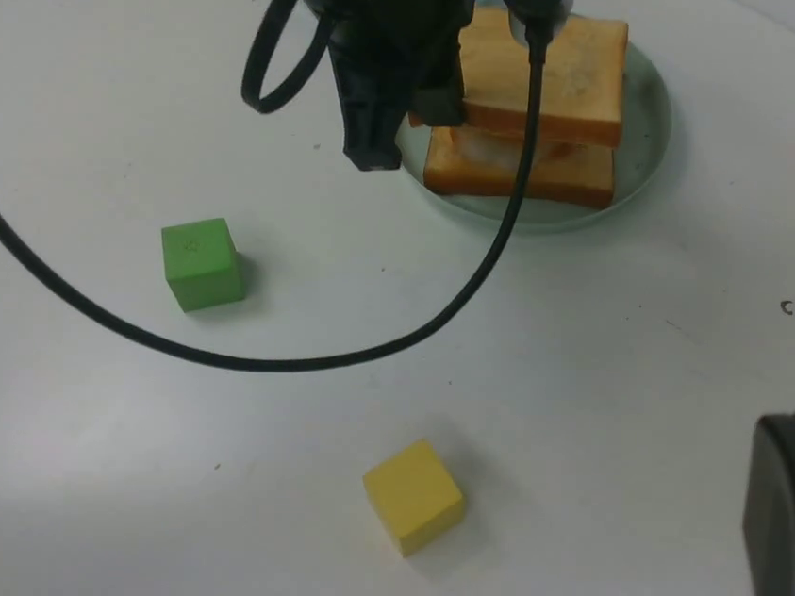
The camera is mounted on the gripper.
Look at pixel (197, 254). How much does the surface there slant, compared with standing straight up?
approx. 88°
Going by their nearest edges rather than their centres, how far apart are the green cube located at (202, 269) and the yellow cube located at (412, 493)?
approx. 14 centimeters
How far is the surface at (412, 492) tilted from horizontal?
approx. 0°
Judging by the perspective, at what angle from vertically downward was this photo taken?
approx. 30°
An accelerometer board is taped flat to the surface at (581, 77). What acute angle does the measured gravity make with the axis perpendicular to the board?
approx. 1°
